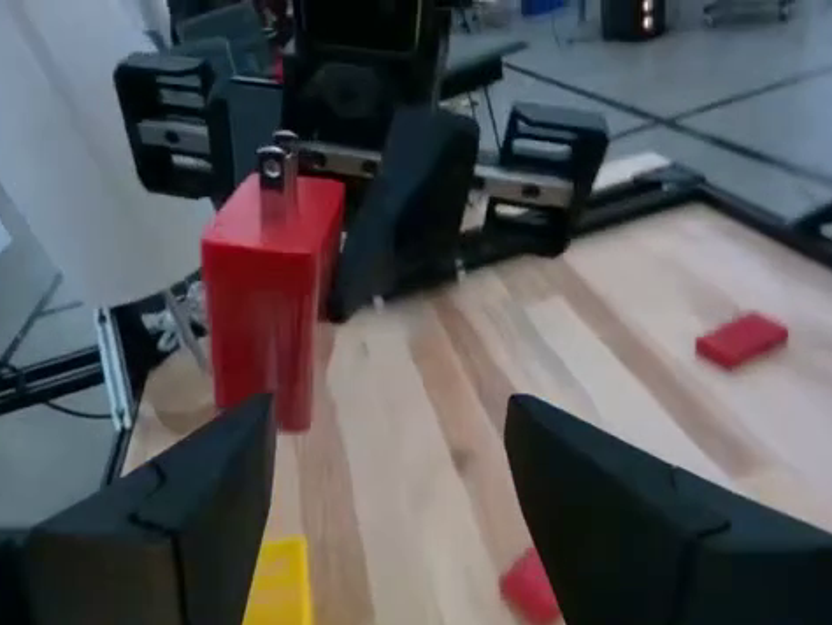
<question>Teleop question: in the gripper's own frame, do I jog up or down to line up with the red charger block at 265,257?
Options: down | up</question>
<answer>up</answer>
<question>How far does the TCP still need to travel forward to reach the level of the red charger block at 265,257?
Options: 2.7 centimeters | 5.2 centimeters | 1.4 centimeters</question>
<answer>2.7 centimeters</answer>
